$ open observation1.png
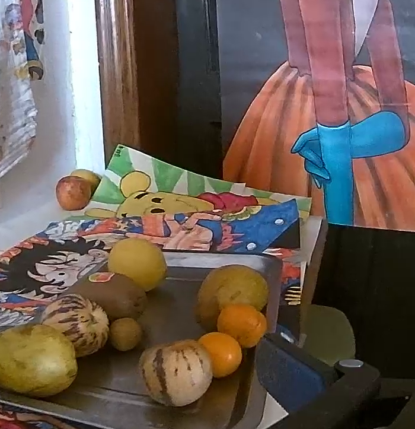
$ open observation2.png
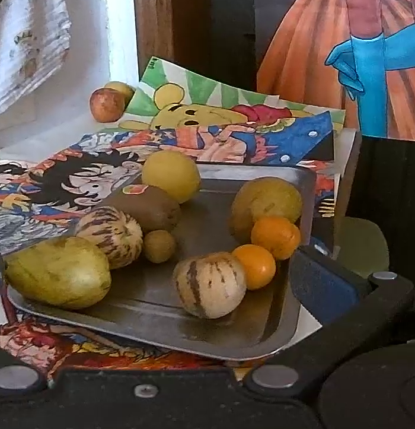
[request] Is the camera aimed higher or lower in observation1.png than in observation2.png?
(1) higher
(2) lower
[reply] 1
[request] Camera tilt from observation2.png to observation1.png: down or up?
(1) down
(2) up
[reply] 2
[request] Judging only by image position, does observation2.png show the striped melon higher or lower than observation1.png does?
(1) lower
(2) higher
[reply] 2
